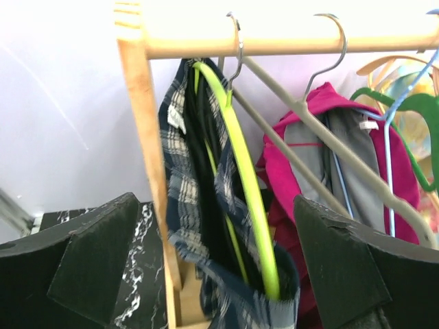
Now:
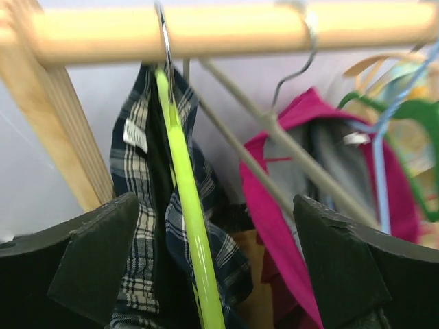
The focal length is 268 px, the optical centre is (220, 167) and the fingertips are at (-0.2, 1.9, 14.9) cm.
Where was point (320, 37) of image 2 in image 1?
[349, 41]
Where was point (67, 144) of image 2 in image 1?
[152, 117]
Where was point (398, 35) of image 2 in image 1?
[408, 40]
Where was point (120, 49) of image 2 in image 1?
[205, 47]
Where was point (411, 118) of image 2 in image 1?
[415, 110]
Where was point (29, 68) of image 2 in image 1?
[145, 59]
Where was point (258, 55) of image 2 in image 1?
[302, 53]
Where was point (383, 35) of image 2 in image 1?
[396, 41]
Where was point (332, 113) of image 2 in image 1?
[349, 103]
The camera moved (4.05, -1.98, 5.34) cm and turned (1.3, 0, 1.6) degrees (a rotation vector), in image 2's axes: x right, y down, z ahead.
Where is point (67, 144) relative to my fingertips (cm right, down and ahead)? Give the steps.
In image 1: (152, 117)
Lens distortion: small
Without the rotation = (152, 117) rotated by (-1.3, 0, -1.6) degrees = (151, 125)
Disparity in x = 151 - 67 = 84 px
Pixels from centre = 151 - 220 = -69 px
Depth = (focal length * move right - pixels from centre * move ahead) / disparity = (268 * 4.05 - (-69) * 5.34) / 84 = (1085.4 - (-368.46)) / 84 = 1453.86 / 84 = 17.3 cm
Right of the camera = (x - centre x) * depth / focal length = (67 - 220) * 17.3 / 268 = -9.9 cm
Down from the camera = (y - centre y) * depth / focal length = (144 - 167) * 17.3 / 268 = -1.5 cm
From the fingertips = (right, down, depth) - fingertips = (-9.9, -1.5, 17.3) - (-0.2, 1.9, 14.9) = (-9.7, -3.4, 2.4) cm
Is that point where the fingertips would close? no
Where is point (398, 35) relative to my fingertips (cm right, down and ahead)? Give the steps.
In image 1: (408, 40)
Lens distortion: small
Without the rotation = (408, 40) rotated by (-1.3, 0, -1.6) degrees = (403, 42)
Disparity in y = 42 - 35 = 7 px, too small to triangulate
Depth ≈ 17.3 cm
Right of the camera ≈ 11.7 cm
Down from the camera ≈ -8.6 cm
From the fingertips = (right, down, depth) - fingertips = (11.7, -8.6, 17.3) - (-0.2, 1.9, 14.9) = (11.9, -10.5, 2.4) cm
Is that point where the fingertips would close? no
